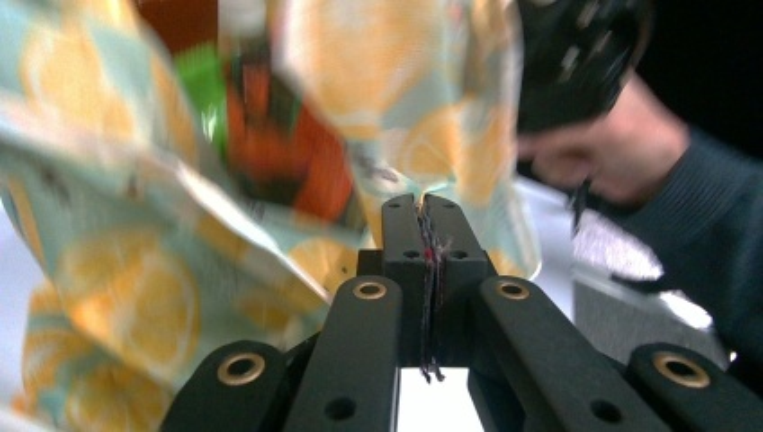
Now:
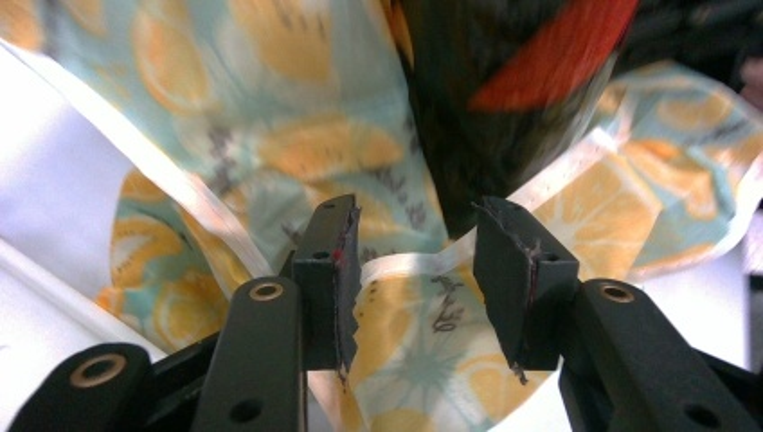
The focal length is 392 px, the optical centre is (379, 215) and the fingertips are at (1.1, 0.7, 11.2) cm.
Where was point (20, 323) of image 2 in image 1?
out of view
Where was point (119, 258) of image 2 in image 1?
[33, 363]
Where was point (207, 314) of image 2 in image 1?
[115, 399]
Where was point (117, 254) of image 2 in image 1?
[31, 361]
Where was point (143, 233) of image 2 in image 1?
[54, 340]
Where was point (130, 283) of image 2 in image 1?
[43, 383]
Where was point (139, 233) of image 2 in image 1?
[51, 341]
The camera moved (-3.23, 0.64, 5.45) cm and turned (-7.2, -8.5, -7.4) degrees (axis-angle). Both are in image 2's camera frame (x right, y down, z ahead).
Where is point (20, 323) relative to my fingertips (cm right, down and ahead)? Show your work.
In image 1: out of view, so can't triangulate
Estimated depth ≈ 15.9 cm
Right of the camera = (x - centre x) × depth / focal length = (20 - 379) × 15.9 / 392 = -14.6 cm
Down from the camera = (y - centre y) × depth / focal length = (323 - 215) × 15.9 / 392 = 4.4 cm
Offset = (right, down, depth) - fingertips = (-14.6, 4.4, 15.9) - (1.1, 0.7, 11.2) = (-15.7, 3.7, 4.7) cm
If I closed now, would that point be between the fingertips? no
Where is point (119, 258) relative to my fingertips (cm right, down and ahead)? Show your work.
In image 1: (33, 363)
Lens distortion: small
With the camera's turn undone = (33, 363) rotated by (7.2, 8.5, 7.4) degrees = (123, 261)
Disparity in x = 123 - 119 = 4 px, too small to triangulate
Estimated depth ≈ 15.0 cm
Right of the camera ≈ -10.1 cm
Down from the camera ≈ 1.6 cm
Offset = (right, down, depth) - fingertips = (-10.1, 1.6, 15.0) - (1.1, 0.7, 11.2) = (-11.2, 0.9, 3.8) cm
If I closed now, would that point be between the fingertips? no
